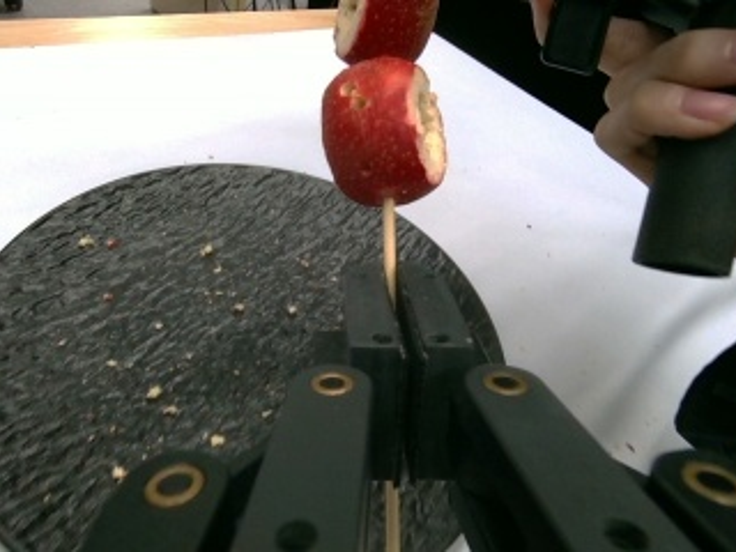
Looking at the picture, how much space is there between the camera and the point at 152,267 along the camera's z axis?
213 millimetres

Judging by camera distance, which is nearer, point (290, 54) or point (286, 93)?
point (286, 93)

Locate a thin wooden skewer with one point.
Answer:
(387, 247)

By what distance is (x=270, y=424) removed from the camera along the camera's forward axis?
181mm

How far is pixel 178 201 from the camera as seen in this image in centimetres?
24.0

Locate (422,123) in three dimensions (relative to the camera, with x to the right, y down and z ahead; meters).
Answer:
(0.010, -0.028, 0.091)

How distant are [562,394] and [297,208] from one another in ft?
0.524

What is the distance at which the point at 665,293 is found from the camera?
325 millimetres

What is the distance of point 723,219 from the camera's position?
148 mm

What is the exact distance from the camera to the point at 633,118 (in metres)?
0.162

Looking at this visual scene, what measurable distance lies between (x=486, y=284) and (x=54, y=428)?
217 millimetres

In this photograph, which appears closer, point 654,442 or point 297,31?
point 654,442

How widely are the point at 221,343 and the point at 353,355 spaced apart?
0.135 meters

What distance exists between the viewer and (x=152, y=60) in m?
0.362

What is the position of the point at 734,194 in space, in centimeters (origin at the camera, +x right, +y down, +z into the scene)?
(10.5, -2.3, 14.9)

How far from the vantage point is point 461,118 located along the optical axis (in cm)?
43.0

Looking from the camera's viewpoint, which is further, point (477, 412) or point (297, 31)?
point (297, 31)

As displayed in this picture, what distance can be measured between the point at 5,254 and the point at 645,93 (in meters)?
0.233
